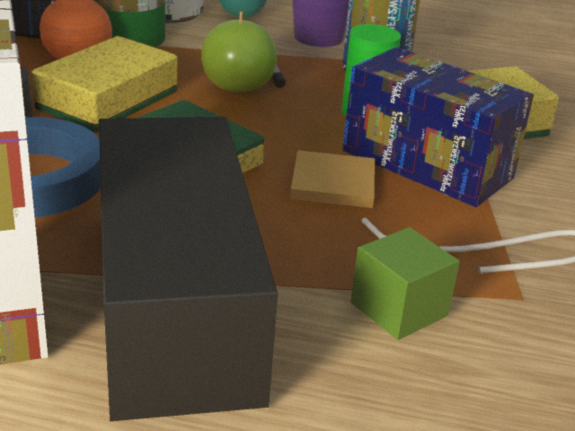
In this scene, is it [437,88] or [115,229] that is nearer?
[115,229]

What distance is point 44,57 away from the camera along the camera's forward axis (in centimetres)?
84.5

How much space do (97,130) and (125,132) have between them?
6.75 inches

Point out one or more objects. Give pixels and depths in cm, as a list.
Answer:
- box (181, 271): 43.9 cm
- block (403, 282): 50.4 cm

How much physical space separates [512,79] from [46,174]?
41.3 cm

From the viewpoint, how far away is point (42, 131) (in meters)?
0.674

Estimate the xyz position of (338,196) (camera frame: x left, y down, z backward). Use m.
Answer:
(-0.037, -0.014, -0.650)

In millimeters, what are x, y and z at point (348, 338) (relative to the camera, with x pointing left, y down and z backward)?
(-36, 73, -525)

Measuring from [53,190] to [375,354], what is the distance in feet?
0.819

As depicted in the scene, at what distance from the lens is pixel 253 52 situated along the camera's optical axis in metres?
0.769

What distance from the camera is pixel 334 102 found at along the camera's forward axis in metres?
0.804

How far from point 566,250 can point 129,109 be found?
1.222ft

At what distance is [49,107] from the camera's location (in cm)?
74.0

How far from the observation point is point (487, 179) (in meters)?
0.657

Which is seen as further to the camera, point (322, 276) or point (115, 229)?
point (322, 276)

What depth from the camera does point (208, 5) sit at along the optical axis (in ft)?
3.290

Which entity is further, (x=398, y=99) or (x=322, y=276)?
(x=398, y=99)

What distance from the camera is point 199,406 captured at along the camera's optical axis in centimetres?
46.0
